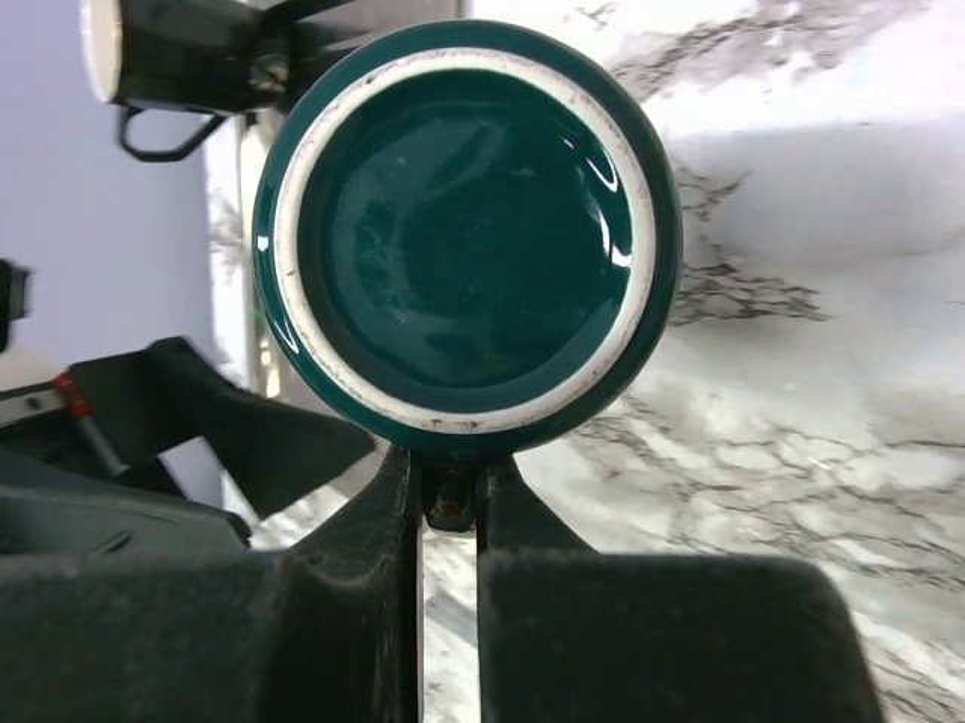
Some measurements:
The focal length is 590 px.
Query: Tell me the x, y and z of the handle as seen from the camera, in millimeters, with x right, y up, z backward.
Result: (-242, 169, -391)
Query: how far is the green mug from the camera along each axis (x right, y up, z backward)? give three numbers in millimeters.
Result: (-3, 28, -107)
